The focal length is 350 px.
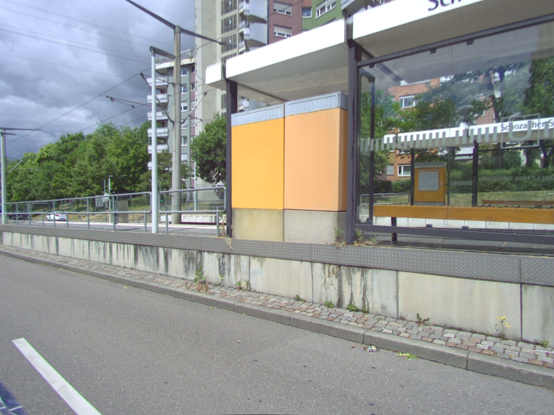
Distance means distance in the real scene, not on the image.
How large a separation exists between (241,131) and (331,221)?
2.14 metres

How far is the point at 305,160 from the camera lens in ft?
16.2

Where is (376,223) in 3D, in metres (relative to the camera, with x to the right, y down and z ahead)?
(1.25, 0.20, 4.41)

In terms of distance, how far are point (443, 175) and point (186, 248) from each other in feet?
36.7

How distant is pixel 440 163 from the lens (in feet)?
45.2

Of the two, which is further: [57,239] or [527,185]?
[527,185]

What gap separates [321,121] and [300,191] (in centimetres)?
98

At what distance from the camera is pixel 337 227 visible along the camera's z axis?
15.3ft

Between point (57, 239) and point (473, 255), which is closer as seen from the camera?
point (473, 255)

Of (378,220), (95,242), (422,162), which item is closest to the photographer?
(422,162)

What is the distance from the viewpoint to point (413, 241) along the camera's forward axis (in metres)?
4.29

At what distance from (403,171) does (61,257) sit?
1003 cm

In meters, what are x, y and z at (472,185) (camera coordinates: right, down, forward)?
(7.11, -0.77, 12.89)

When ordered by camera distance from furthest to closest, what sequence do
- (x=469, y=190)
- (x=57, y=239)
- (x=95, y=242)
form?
(x=469, y=190) → (x=57, y=239) → (x=95, y=242)

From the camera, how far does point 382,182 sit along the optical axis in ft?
14.5

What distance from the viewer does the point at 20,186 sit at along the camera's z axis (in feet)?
204

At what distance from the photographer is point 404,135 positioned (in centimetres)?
415

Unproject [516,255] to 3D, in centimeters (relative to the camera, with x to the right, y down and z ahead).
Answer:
(235, 45, 349)

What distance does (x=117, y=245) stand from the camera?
8.31 meters

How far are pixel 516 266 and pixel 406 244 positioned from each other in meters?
1.07

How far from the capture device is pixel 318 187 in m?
4.81

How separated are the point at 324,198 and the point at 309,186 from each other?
28cm

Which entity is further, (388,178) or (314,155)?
(314,155)
